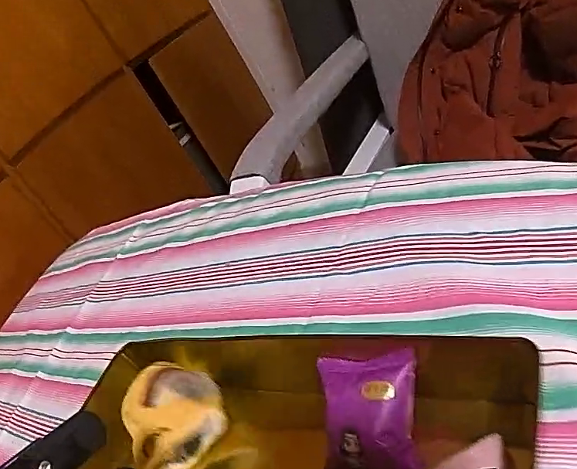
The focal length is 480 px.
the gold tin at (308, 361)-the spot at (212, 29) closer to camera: the gold tin at (308, 361)
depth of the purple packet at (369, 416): 20.0 cm
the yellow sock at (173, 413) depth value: 25.4 cm
